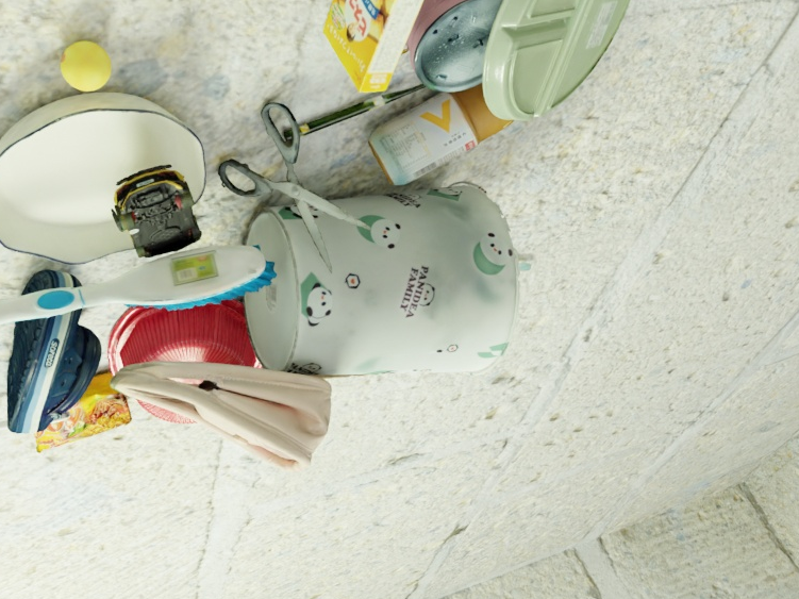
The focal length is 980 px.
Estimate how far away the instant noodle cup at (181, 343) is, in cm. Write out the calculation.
Opposite edges: (108, 361), (257, 361)
Physical size across the line of sight ≈ 17.8 cm
Size in the image = 257 − 108 = 149 px
Depth = focal length × physical size ÷ size in the image = 980 × 17.8 ÷ 149 = 117.1 cm
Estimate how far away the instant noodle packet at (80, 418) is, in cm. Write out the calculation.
Opposite edges: (35, 438), (129, 406)
Physical size across the line of sight ≈ 12.4 cm
Size in the image = √((129 − 35)² + (438 − 406)²) = 99 px
Depth = focal length × physical size ÷ size in the image = 980 × 12.4 ÷ 99 = 122.7 cm
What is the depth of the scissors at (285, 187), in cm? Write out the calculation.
Opposite edges: (217, 173), (332, 266)
Physical size across the line of sight ≈ 14.6 cm
Size in the image = √((332 − 217)² + (266 − 173)²) = 148 px
Depth = focal length × physical size ÷ size in the image = 980 × 14.6 ÷ 148 = 96.7 cm
